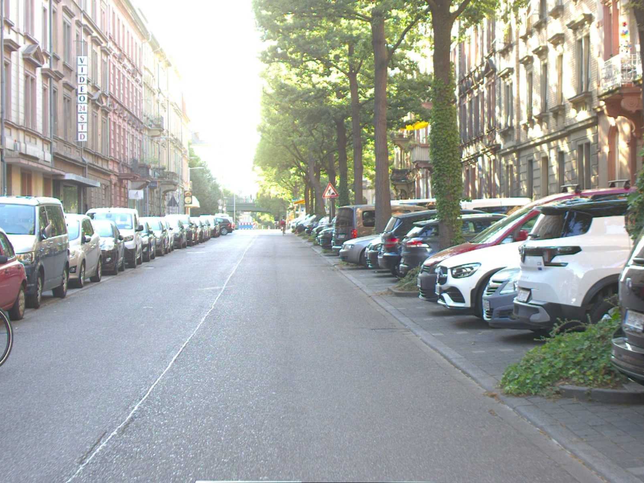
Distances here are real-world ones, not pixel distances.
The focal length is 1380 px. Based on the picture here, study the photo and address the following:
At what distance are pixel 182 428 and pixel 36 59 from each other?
44.9 meters

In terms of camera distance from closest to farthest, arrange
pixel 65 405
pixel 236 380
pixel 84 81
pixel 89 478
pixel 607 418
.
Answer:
pixel 89 478 < pixel 607 418 < pixel 65 405 < pixel 236 380 < pixel 84 81

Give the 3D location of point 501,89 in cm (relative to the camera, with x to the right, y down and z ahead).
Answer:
(844, -713, 6500)

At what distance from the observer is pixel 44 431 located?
9913 millimetres

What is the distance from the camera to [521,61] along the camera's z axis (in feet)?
194

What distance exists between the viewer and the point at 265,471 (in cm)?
835

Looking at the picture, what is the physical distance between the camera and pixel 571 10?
48.7 m

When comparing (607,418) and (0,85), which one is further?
(0,85)

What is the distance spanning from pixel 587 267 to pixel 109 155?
63.9 metres

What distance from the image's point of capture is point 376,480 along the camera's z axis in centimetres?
804

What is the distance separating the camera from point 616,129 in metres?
42.2

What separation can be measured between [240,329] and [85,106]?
49578mm

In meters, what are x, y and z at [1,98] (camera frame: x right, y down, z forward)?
(-11.01, -4.85, 47.23)

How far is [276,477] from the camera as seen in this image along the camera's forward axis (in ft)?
26.8

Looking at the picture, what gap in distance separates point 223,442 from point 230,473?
1143 mm

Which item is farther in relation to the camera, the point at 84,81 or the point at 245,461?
the point at 84,81

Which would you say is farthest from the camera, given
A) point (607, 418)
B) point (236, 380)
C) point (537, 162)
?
point (537, 162)

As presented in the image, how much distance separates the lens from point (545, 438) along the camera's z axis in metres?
9.66

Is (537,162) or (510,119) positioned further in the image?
(510,119)

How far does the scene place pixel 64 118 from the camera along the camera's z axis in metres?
59.9

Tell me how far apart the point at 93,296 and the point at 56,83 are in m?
32.8

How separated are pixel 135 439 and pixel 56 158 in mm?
49548

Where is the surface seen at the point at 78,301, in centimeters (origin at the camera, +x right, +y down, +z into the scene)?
(-458, 112, 2592)
